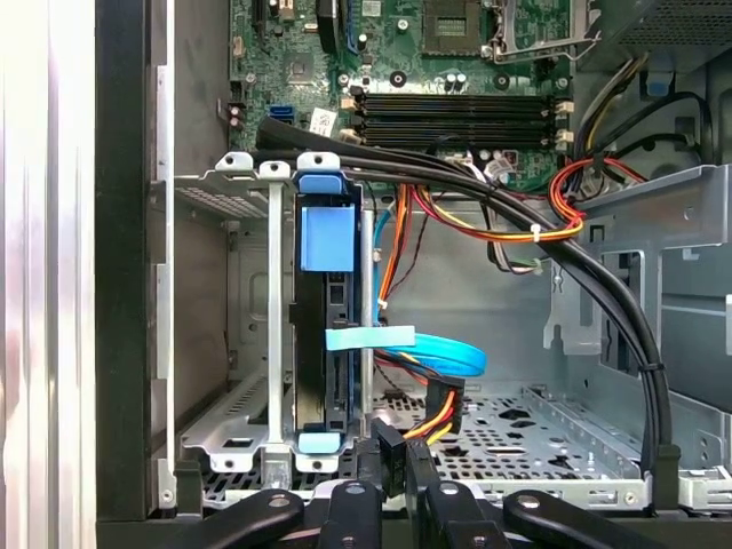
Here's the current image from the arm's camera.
Which is farther away in this picture, point (145, 361) or point (586, 121)? Answer: Point (586, 121).
Depth estimate for point (251, 389), please. (Unit: cm) No need to be exact. Answer: 28 centimetres.
Identify whichever of point (569, 173) and point (466, 252) lies farther from the camera. Answer: Point (466, 252).
Depth reading at point (639, 127) (cm)? No need to be exact. Answer: 33 centimetres.
